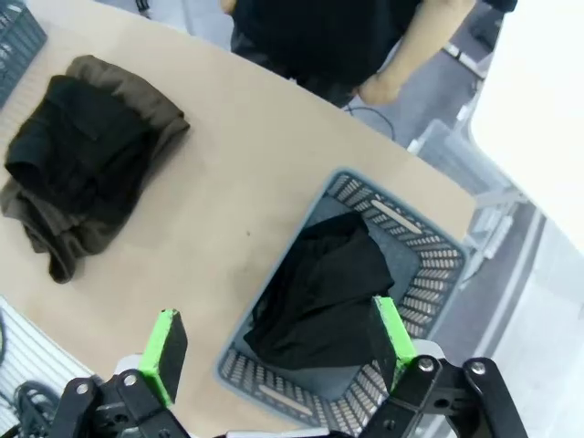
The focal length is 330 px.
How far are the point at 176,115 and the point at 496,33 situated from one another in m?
2.09

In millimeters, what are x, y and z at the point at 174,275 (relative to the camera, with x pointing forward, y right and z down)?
(486, -179, 75)

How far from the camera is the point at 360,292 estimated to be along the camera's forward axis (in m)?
0.36

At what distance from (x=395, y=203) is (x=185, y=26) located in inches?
60.98

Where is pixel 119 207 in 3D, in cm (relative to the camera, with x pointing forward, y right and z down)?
(44.8, -25.5, -2.8)

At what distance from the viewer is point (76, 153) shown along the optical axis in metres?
0.39

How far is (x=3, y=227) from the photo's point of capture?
457 mm

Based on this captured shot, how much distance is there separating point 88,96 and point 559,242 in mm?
1948

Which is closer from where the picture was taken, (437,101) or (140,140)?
(140,140)

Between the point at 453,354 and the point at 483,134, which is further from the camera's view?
the point at 453,354

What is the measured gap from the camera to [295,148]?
0.52m

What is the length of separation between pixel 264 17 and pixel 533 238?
1.77 m

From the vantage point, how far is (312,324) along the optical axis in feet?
1.21

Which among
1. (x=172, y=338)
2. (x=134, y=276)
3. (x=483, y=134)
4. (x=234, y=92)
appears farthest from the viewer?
(x=483, y=134)

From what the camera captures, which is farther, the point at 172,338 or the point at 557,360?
the point at 557,360

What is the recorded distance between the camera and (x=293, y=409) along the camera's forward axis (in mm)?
390

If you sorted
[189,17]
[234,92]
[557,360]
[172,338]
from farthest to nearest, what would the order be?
[189,17] > [557,360] > [234,92] > [172,338]

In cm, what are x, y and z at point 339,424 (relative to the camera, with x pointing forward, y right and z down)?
(41.5, 7.0, 28.4)

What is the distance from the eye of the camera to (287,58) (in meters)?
0.62

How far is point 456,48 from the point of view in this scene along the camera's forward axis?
5.085 ft

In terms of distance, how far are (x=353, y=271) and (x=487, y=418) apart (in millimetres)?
309

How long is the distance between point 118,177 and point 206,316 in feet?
0.80

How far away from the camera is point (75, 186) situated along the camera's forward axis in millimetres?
386
